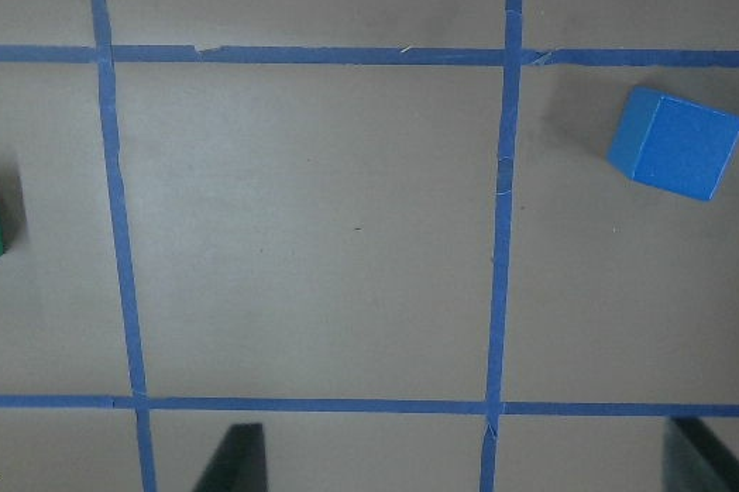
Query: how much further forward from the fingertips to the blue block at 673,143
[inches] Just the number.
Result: 8.0
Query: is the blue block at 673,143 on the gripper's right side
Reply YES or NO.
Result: YES
